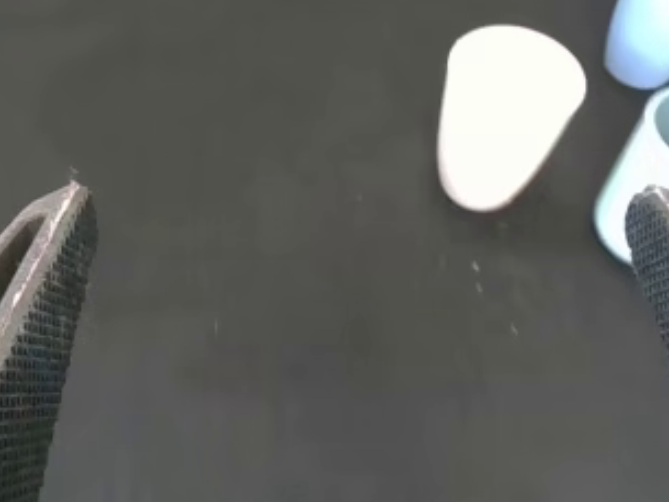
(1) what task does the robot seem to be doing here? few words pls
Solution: Probably reaching for or sorting cups.
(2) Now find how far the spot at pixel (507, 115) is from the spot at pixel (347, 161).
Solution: 0.127 m.
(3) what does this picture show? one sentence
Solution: An open gripper with ridged fingers over a dark surface, with a few pale cup-like objects on the right side.
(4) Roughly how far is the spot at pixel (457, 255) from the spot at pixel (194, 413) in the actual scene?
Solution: 0.191 m.
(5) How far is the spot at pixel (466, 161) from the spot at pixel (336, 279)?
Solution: 0.110 m.
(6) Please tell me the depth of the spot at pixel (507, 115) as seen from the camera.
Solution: 0.412 m.
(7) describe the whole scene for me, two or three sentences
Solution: A dark, slightly scuffed surface fills most of the view, with a white cup-like object lying toward the upper right and two pale bluish ones partly cut off at the right edge. Two textured dark gripper fingers come in from the left and right sides. There are a few small light specks or scratches on the surface.
